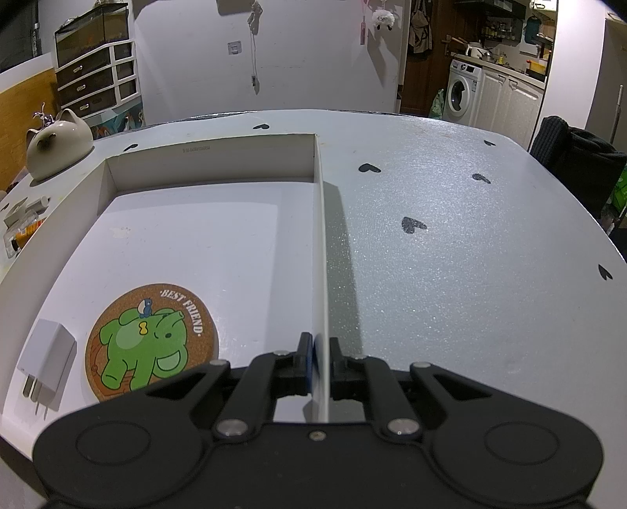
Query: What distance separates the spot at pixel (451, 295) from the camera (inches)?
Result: ~8.0in.
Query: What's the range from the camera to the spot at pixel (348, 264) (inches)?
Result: ~8.9in.
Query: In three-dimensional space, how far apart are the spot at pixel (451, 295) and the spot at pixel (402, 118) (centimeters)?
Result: ~43.7cm.
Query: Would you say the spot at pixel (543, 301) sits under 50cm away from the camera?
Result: Yes.
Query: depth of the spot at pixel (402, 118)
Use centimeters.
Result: ~49.8cm.
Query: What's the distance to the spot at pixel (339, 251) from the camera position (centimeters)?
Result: ~23.6cm.
